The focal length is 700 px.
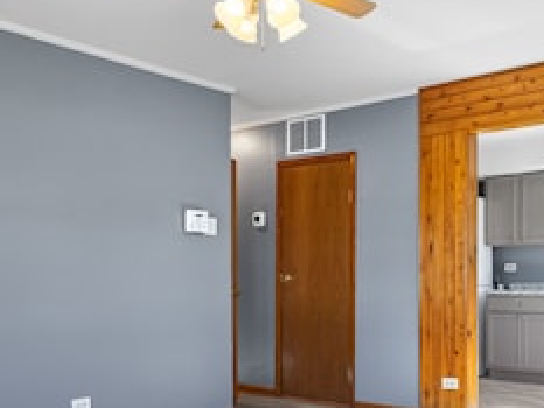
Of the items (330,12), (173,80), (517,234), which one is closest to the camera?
(330,12)

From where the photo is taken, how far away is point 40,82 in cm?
441

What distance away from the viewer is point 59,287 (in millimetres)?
4363

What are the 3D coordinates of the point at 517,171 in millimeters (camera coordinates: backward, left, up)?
(-7872, -2753, 342)

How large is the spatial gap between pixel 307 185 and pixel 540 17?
2631 millimetres

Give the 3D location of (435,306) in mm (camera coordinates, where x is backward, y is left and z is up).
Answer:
(-5289, -1257, -801)

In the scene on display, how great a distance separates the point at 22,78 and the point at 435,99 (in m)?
2.99

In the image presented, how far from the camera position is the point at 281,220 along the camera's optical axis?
6412 millimetres

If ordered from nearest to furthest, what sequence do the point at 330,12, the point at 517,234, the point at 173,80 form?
the point at 330,12 < the point at 173,80 < the point at 517,234

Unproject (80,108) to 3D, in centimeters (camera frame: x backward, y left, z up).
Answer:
(-462, 124, 60)

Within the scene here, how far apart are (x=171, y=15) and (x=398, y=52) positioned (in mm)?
1513

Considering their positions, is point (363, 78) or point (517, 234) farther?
point (517, 234)

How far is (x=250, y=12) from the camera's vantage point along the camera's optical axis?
306cm

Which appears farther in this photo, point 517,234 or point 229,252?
point 517,234

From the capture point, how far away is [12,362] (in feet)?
13.3

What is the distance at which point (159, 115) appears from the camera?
5140 mm

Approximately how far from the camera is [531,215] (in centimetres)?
780

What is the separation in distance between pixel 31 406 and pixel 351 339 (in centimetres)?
268

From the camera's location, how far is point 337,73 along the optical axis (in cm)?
517

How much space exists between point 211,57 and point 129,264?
59.9 inches

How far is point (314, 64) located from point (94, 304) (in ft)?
7.29

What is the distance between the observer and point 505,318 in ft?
24.6

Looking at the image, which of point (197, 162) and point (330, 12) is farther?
point (197, 162)
